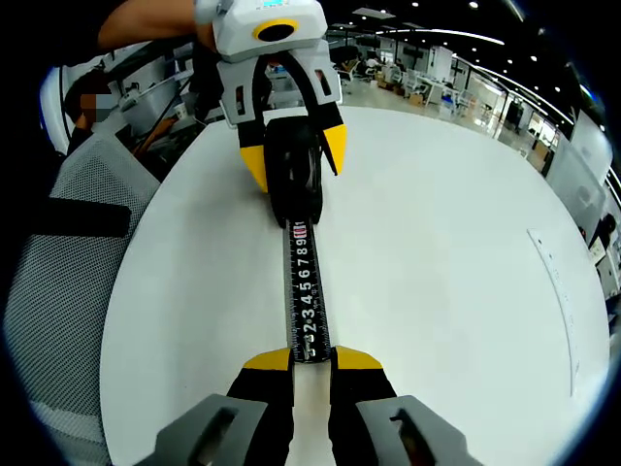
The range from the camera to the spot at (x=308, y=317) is 0.13 metres.
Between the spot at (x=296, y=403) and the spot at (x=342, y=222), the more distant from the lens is the spot at (x=342, y=222).
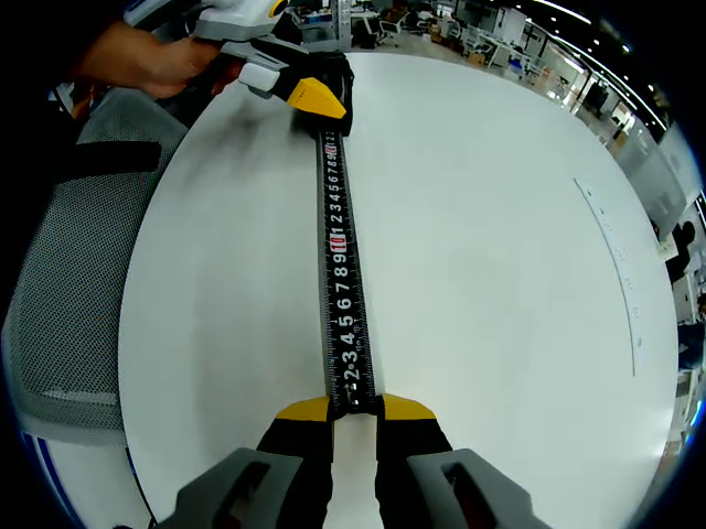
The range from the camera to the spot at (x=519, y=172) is 0.19 metres.
